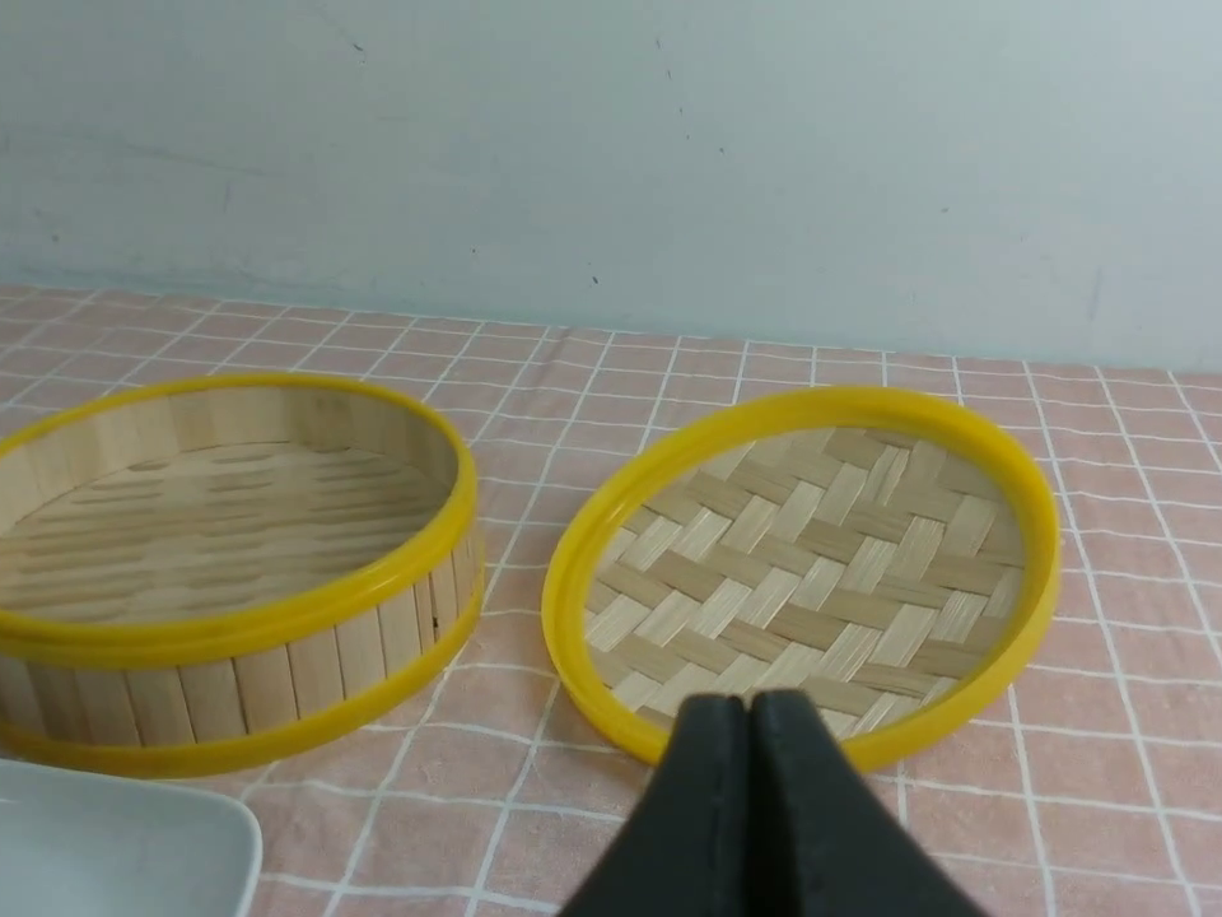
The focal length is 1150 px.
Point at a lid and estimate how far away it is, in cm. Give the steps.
Position in the image: (811, 549)
Opposite edges: (550, 568), (1055, 583)
Span in pixels = sqrt((1055 - 550)^2 + (583 - 568)^2) = 505 px
Real span: about 22.0 cm
Distance = focal length * real span / span in pixels = 1150 * 22.0 / 505 = 50.1 cm
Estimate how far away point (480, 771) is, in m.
0.443
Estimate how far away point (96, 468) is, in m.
0.560
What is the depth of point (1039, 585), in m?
0.444
